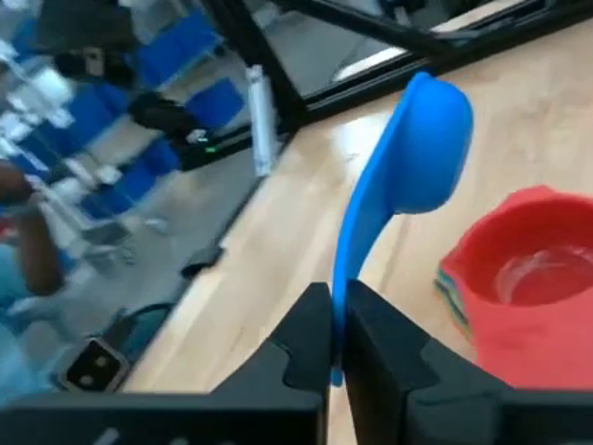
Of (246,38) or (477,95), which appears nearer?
(477,95)

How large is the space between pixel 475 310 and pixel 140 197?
339.6 cm

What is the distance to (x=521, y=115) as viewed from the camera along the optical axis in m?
0.37

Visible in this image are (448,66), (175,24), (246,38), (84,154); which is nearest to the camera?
(448,66)

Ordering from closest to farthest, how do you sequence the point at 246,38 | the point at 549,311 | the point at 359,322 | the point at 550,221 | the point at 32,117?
the point at 359,322
the point at 549,311
the point at 550,221
the point at 246,38
the point at 32,117

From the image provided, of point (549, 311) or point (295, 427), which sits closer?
point (295, 427)

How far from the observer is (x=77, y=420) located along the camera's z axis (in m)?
0.04

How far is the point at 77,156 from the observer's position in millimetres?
2993

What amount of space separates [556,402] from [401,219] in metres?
0.32

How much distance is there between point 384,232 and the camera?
349 mm

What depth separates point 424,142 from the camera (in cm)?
11.2

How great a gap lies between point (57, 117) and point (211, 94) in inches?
55.48

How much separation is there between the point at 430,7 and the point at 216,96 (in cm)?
194.6

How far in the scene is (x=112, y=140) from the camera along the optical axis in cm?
322.6

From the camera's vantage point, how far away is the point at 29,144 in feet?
9.31

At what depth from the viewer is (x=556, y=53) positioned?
415 mm

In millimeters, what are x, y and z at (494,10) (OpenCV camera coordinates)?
(241, -258, 553)

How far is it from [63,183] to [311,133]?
2.90 m

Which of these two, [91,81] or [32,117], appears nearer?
[91,81]

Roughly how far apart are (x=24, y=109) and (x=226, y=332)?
299.2 centimetres

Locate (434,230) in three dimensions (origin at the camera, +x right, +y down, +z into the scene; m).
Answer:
(0.096, 0.006, 0.319)

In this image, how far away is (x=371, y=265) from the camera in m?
0.33

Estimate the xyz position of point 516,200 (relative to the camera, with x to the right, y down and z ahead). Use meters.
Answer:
(0.094, -0.010, 0.196)
